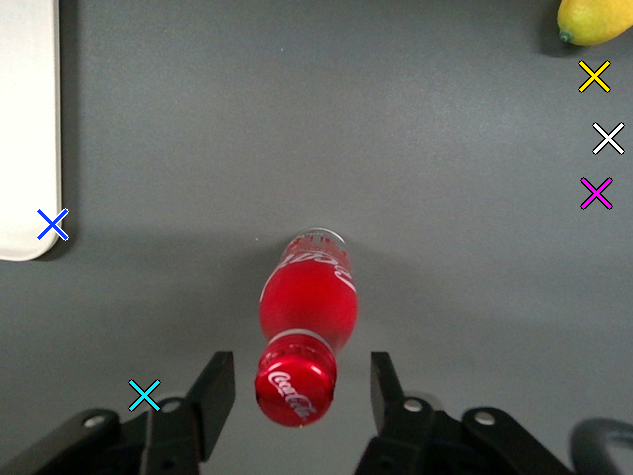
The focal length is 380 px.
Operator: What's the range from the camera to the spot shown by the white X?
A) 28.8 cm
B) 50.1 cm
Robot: A
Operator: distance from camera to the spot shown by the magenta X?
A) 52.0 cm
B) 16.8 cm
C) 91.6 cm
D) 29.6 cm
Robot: D
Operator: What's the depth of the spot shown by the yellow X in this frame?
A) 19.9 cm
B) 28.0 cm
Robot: B
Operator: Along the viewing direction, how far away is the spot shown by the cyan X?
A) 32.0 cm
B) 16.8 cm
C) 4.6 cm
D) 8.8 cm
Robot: A
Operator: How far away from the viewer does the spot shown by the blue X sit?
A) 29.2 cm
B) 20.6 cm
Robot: A
